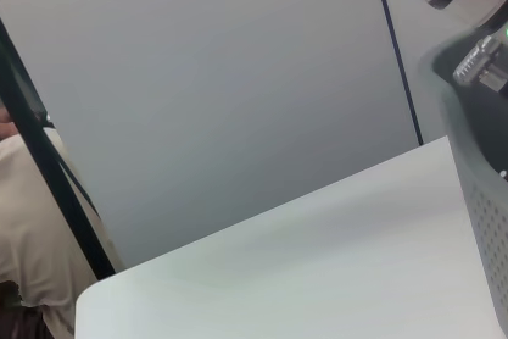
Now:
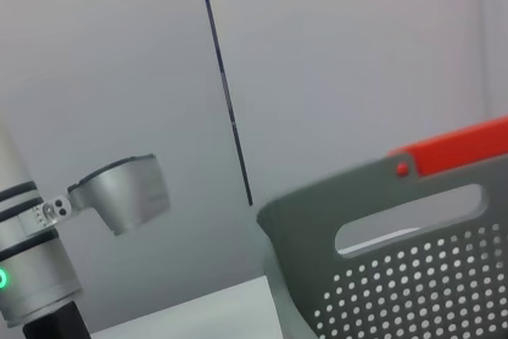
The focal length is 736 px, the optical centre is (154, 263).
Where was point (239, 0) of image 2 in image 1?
out of view
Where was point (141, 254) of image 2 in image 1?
[279, 137]
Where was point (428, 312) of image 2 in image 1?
out of view
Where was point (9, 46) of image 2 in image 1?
out of view
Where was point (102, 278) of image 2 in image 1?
[240, 167]
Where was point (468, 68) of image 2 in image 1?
out of view
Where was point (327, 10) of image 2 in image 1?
out of view
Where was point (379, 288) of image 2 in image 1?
out of view
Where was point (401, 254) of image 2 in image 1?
out of view
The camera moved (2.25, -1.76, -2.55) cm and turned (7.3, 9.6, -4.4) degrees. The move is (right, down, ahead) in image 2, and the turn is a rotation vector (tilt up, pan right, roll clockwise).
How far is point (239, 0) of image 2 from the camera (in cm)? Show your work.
In image 1: out of view, so can't triangulate
Estimated depth ≈ 81.5 cm
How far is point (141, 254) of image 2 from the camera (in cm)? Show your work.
In image 1: (279, 137)
Lens distortion: small
Without the rotation = (279, 137) rotated by (-7.3, -9.6, 4.4) degrees = (159, 238)
Shift in x = 159 - 141 = 18 px
Pixels from centre = 159 - 154 = 5 px
Depth = (focal length * move right - pixels from centre * move ahead) / shift = (736 * 2.25 - 5 * (-2.55)) / 18 = (1656 - (-12.75)) / 18 = 1668.75 / 18 = 92.7 cm
